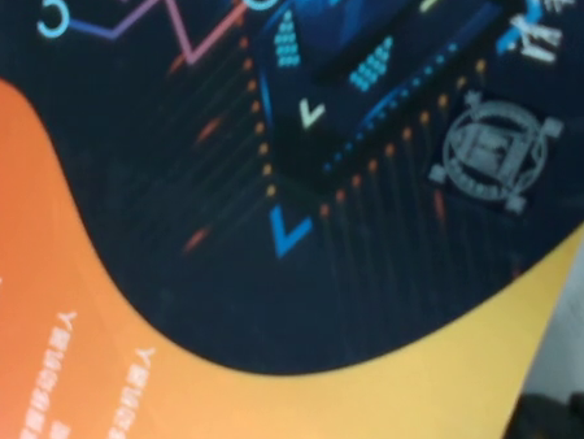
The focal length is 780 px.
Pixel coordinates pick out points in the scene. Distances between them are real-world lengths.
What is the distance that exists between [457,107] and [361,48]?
15 mm

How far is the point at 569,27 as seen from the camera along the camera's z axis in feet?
0.33

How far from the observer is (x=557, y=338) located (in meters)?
0.13

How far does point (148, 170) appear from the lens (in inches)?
4.72

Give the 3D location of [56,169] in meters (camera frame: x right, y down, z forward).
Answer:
(-0.038, -0.008, 0.125)

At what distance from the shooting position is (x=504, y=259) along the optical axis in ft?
0.35

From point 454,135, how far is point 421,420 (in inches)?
1.58

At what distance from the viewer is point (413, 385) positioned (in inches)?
4.41

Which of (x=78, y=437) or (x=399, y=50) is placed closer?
(x=399, y=50)

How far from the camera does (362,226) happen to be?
111 millimetres

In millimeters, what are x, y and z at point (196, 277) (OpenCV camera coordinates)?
(-15, 9, 120)

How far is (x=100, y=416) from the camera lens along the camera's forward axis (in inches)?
5.04

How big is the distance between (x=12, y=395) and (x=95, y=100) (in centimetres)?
5.3

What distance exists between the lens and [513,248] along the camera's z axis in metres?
0.11

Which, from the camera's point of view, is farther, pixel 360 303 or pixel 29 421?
pixel 29 421

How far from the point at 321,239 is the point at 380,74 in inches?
0.96
